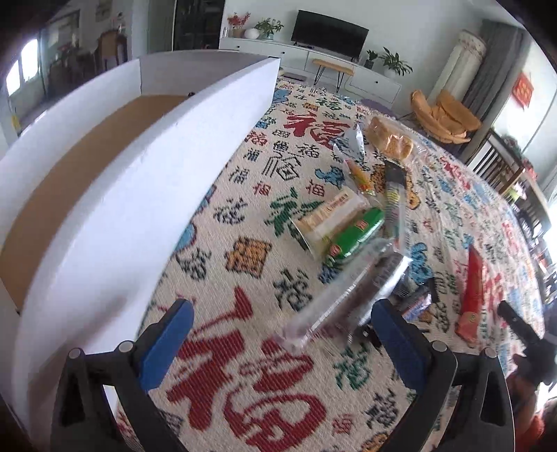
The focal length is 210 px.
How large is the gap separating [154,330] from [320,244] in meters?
0.15

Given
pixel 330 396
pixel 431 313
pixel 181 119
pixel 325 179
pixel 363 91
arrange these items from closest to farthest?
pixel 181 119
pixel 330 396
pixel 431 313
pixel 325 179
pixel 363 91

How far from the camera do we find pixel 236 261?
17.5cm

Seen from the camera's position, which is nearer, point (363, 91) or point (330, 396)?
point (330, 396)

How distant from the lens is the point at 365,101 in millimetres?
1964

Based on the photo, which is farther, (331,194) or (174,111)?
(331,194)

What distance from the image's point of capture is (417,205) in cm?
27.1

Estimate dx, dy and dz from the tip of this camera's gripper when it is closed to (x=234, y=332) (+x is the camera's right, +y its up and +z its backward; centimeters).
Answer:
(-3.5, -3.4, -1.4)

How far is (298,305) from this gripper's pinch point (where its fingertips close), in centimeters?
4.2

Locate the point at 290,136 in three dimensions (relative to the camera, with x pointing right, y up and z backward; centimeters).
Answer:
(1.3, 15.2, -29.1)

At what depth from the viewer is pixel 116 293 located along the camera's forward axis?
9.3 cm

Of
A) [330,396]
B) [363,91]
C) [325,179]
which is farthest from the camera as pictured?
[363,91]

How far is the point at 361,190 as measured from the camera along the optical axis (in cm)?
22.9

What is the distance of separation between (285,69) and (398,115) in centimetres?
148.1

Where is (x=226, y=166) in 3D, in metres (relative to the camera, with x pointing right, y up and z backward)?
(-0.064, 0.084, -0.232)

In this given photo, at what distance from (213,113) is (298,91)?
383mm

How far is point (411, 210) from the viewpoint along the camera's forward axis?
26.3cm

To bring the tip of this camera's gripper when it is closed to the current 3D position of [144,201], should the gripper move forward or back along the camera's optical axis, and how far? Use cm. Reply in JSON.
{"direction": "back", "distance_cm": 2.9}

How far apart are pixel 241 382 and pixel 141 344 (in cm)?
9.1

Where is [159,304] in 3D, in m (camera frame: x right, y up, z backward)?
(-0.095, -0.050, -0.142)

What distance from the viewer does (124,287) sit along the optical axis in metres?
0.10

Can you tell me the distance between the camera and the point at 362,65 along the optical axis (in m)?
1.83

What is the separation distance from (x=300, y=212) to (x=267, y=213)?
34mm

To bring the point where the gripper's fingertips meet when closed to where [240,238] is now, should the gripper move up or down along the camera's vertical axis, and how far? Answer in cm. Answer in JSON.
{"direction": "up", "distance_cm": 3.6}

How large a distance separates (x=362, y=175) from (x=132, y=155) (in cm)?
23.9

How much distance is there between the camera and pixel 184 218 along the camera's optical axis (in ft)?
0.55

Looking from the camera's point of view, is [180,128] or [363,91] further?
[363,91]
